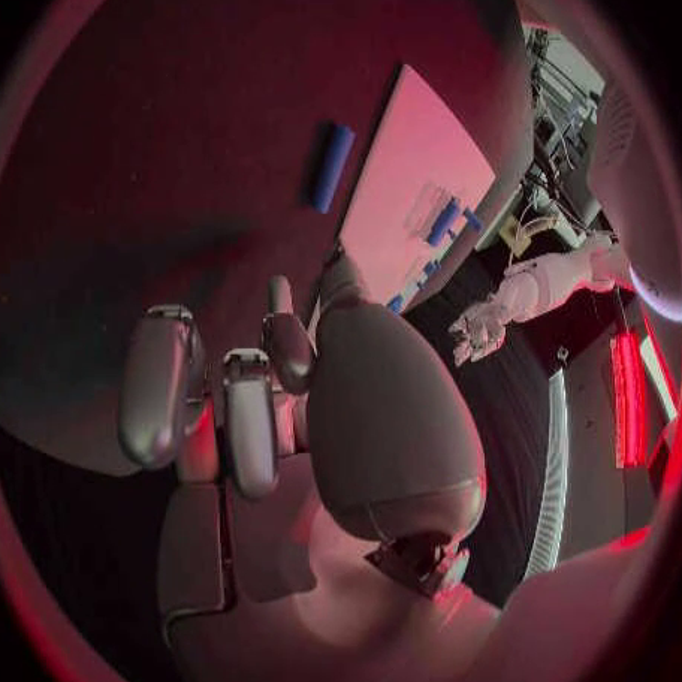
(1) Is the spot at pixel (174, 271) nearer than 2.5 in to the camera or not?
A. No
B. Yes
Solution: A. No
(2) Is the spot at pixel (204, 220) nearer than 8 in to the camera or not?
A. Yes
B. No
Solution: A. Yes
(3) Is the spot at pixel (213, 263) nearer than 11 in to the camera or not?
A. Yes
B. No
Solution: A. Yes
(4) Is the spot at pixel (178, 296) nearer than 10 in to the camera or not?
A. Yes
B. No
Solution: A. Yes
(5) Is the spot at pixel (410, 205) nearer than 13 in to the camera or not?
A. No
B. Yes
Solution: B. Yes
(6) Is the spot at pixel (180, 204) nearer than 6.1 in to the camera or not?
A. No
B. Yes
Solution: B. Yes
